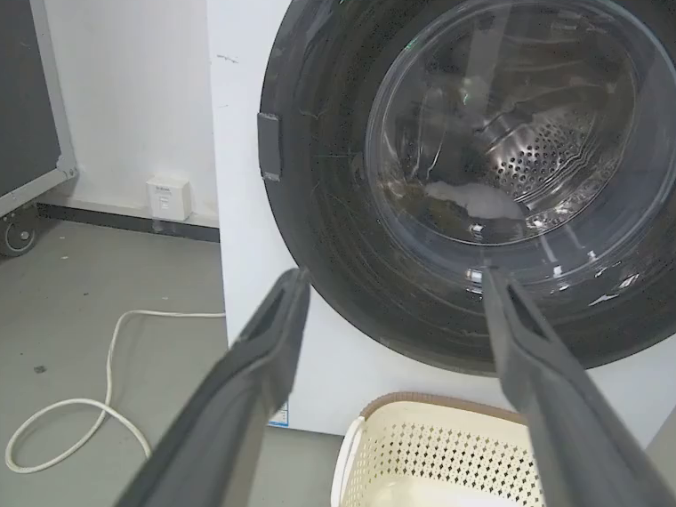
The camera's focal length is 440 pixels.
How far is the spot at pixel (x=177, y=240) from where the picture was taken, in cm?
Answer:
It's about 122 centimetres away.
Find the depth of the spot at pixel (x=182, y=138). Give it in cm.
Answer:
Depth: 109 centimetres.
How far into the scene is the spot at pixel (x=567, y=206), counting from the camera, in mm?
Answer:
454 millimetres.
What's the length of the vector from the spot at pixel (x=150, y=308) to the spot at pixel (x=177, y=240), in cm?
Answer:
It's about 29 centimetres.
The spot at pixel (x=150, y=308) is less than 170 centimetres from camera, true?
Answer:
Yes.
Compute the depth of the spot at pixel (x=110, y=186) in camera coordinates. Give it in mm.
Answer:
Close to 1199 millimetres.
